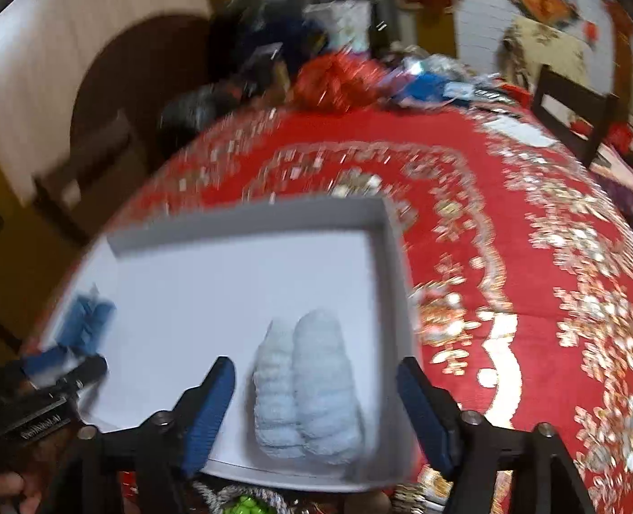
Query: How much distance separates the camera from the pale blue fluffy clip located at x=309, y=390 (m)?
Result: 0.116 meters.
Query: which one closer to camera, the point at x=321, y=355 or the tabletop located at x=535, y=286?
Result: The point at x=321, y=355.
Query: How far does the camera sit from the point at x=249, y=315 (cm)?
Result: 20.0 centimeters.
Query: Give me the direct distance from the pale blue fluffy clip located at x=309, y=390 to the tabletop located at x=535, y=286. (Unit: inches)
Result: 7.8 inches.
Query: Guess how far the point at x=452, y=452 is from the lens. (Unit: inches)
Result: 2.2 inches.
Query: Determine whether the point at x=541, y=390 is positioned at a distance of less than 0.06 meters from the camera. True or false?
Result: False.
